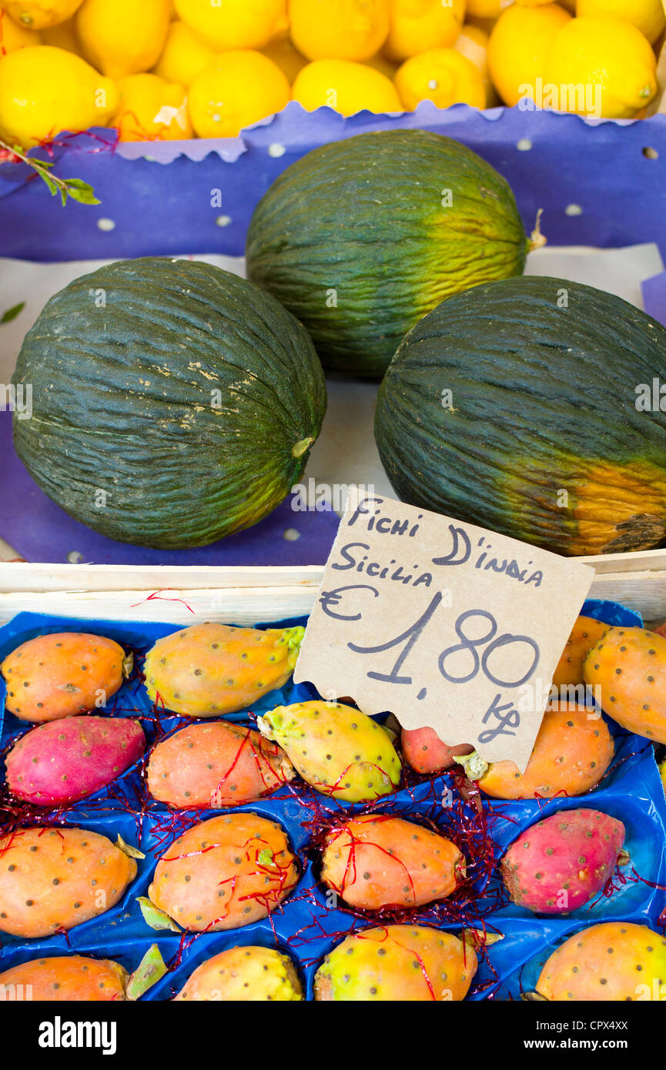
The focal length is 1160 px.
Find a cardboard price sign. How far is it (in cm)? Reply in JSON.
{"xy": [441, 625], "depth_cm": 59.7}
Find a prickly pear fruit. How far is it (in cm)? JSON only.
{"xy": [396, 966], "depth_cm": 54.0}
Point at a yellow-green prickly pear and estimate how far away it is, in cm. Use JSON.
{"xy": [219, 667], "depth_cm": 61.3}
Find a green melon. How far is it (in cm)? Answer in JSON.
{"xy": [167, 401], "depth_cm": 68.3}
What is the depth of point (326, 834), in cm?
59.5
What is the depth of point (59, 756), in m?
0.599
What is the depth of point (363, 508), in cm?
61.0
